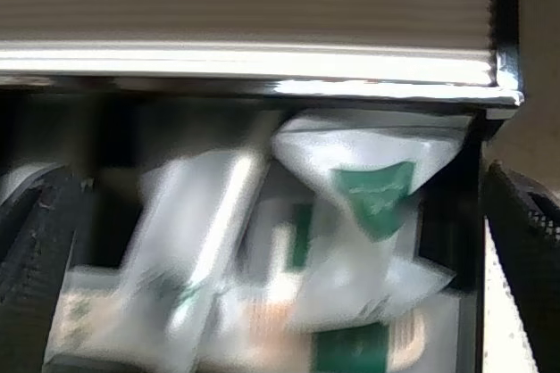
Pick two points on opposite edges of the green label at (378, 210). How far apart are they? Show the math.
Actual size ~ 2.5 cm
Opposite edges: (373, 168), (382, 240)
Apparent size = sqrt((382 - 373)**2 + (240 - 168)**2) = 73 px
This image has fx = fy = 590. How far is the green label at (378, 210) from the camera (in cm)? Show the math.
Depth = focal length * actual size / apparent size = 590 * 2.5 / 73 = 20.2 cm
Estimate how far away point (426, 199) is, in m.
0.23
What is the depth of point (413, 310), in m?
0.22
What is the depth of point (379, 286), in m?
0.20
